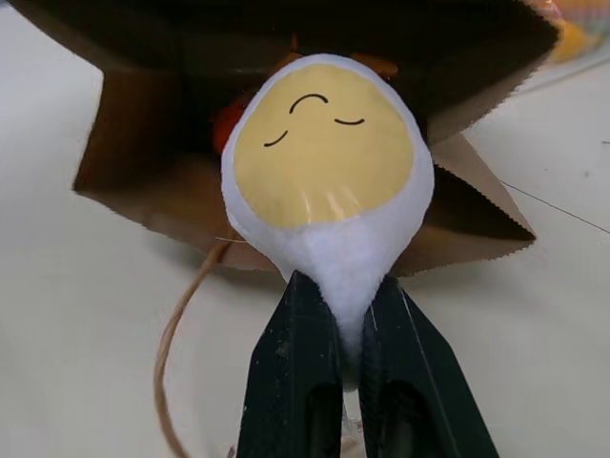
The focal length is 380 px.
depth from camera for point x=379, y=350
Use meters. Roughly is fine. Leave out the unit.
0.06
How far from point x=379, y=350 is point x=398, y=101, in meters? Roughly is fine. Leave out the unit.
0.07
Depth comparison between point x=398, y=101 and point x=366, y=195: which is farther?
point x=398, y=101
